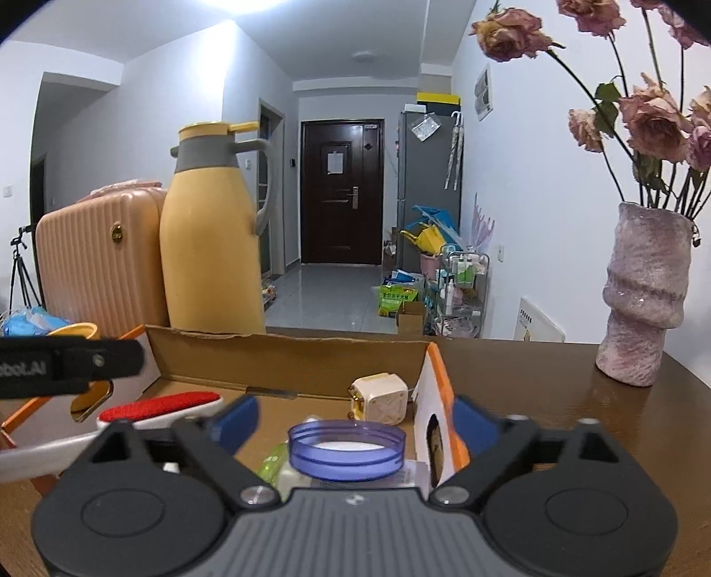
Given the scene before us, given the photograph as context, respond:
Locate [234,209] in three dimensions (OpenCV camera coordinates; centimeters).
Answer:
(-15.0, -13.7, 37.2)

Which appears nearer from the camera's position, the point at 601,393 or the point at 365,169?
the point at 601,393

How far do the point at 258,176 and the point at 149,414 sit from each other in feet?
11.429

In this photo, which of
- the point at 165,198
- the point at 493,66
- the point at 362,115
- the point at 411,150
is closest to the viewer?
the point at 165,198

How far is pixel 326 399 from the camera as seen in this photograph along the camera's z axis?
33.2 cm

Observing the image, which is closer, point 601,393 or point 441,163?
point 601,393

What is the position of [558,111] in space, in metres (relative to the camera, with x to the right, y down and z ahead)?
(0.711, -0.739, 0.826)

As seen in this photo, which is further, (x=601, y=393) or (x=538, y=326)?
(x=538, y=326)

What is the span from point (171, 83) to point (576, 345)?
3358 mm

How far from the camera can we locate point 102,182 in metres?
2.391

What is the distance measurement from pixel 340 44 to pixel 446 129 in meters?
1.575

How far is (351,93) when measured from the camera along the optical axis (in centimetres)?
377.0

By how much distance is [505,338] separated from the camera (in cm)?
151.2

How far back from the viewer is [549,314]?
105.8 centimetres

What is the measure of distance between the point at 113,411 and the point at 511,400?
38.2 cm

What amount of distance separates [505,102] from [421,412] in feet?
5.838

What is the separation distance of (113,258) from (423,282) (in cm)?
242.3

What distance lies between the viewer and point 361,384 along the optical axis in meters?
0.289

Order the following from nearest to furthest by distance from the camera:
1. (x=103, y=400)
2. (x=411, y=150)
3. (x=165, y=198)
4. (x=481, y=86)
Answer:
(x=103, y=400), (x=165, y=198), (x=481, y=86), (x=411, y=150)

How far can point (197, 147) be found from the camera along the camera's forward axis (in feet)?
1.109

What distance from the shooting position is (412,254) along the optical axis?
9.410 ft

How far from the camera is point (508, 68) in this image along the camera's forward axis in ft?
3.869

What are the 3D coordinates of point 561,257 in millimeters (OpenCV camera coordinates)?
(701, -218, 967)
